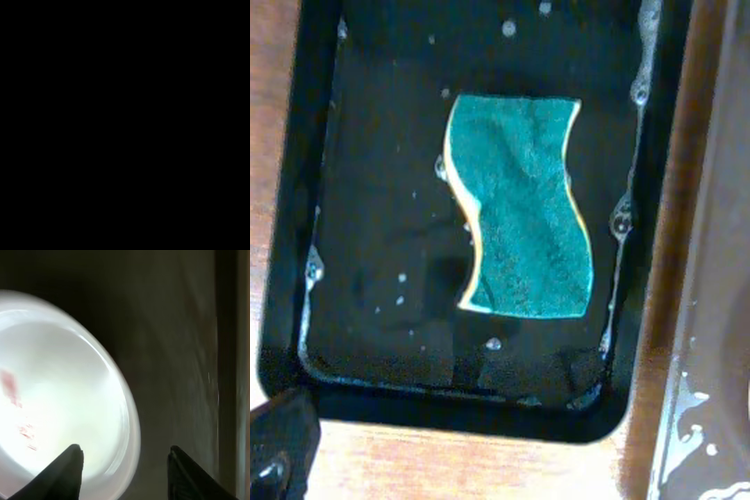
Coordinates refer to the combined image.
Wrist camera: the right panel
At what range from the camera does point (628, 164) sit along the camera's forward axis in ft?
0.851

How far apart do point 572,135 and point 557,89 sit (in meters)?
0.028

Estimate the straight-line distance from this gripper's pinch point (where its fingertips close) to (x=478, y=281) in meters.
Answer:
0.169

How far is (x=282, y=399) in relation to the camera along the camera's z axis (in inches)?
3.46

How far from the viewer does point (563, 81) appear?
0.847 ft

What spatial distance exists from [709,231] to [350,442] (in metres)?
0.247

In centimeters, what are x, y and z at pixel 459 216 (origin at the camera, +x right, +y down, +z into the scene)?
(-2.3, -1.9, 26.2)

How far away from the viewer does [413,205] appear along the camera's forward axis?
262 mm

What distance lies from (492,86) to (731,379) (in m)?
0.229

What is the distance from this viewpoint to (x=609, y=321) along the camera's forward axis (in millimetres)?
263

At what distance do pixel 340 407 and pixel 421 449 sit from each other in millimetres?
53

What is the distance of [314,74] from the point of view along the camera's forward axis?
248 millimetres

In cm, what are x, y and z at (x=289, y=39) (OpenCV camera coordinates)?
(-11.6, -11.7, 26.1)

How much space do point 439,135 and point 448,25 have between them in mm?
62

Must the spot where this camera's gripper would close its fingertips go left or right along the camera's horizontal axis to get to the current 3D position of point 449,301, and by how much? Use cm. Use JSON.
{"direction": "left", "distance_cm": 3.7}

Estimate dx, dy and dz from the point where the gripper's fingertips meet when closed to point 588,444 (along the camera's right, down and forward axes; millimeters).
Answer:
(41, 73, 150)

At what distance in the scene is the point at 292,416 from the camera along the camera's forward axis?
8.9cm

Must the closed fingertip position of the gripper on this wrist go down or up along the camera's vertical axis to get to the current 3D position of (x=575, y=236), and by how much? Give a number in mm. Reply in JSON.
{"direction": "up", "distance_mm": 41}

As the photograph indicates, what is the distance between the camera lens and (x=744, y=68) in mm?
259

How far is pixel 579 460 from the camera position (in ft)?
0.889

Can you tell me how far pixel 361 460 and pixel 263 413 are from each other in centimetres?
21.5

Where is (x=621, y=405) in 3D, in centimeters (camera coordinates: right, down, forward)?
(6.8, 8.7, 24.4)
